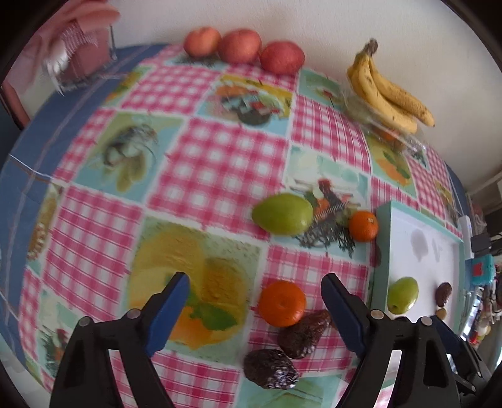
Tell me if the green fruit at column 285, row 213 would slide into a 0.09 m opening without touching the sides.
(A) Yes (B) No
(A)

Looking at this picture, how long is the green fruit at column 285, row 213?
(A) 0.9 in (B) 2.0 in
(B)

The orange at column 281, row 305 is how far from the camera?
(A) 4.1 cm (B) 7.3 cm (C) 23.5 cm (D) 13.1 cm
(D)

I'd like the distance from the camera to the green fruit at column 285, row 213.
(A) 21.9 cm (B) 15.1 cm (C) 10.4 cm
(B)

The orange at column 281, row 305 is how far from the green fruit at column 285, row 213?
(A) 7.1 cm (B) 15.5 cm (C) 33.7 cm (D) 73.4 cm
(A)

